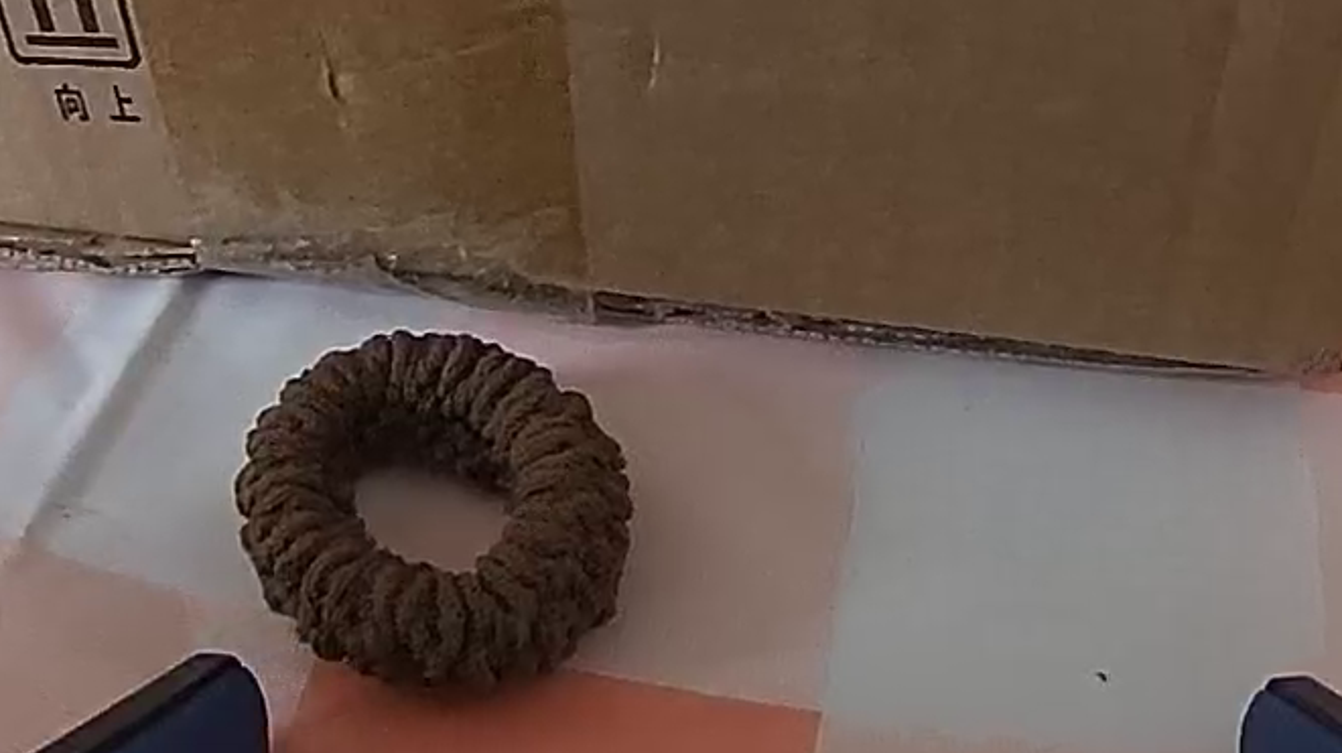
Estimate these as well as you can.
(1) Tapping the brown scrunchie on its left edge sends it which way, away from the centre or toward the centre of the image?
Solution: toward the centre
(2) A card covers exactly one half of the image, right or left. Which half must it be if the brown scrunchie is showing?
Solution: right
